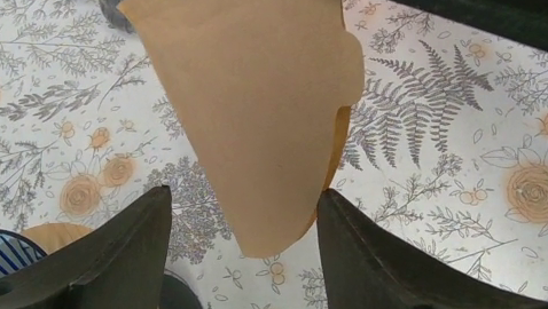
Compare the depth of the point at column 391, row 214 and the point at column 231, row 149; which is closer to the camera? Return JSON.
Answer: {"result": "point at column 231, row 149"}
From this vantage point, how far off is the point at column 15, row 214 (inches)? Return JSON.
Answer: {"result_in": 17.1}
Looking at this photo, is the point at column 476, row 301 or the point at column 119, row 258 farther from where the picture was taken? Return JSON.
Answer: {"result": "point at column 119, row 258"}
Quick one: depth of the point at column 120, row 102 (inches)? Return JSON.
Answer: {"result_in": 17.8}
